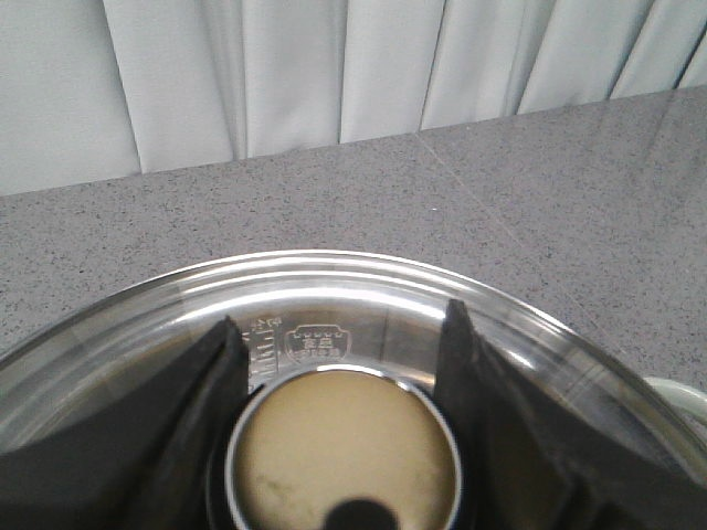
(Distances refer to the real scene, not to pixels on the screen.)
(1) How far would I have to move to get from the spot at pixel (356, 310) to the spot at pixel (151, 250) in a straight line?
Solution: 248 mm
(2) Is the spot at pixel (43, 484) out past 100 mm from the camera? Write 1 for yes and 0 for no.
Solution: 0
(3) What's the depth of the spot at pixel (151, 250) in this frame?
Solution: 411 mm
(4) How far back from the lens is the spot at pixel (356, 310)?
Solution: 217 mm
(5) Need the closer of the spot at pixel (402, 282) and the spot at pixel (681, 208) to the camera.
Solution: The spot at pixel (402, 282)
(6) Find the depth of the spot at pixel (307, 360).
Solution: 224 mm
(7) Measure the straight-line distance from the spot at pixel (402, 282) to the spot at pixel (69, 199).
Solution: 348 mm
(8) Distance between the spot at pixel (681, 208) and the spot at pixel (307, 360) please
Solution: 429 mm
